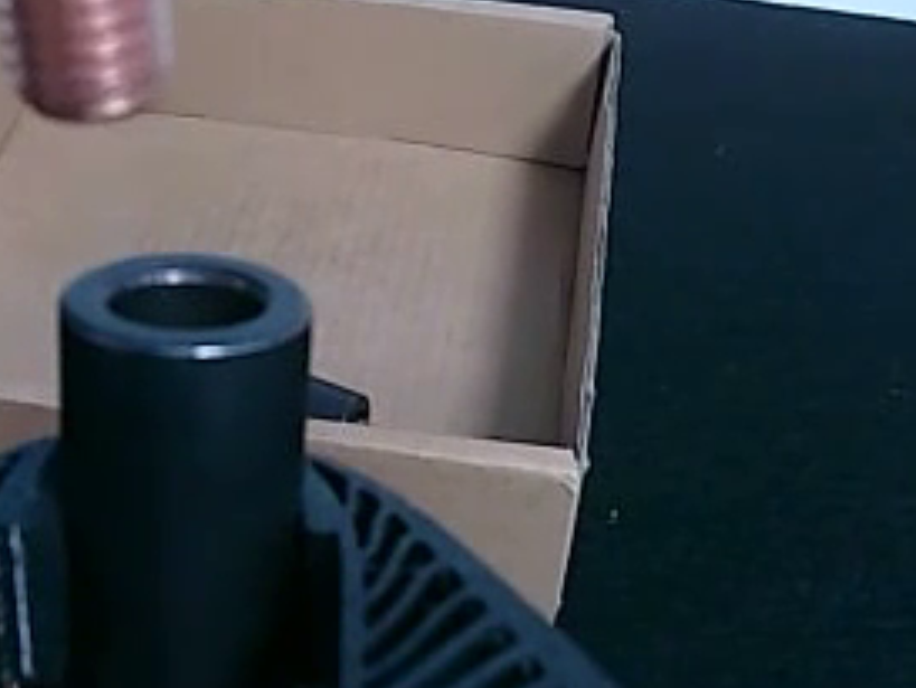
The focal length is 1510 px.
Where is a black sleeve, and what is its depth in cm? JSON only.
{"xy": [182, 421], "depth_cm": 10.9}
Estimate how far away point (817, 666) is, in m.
0.27
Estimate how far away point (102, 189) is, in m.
0.38
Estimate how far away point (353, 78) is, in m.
0.38
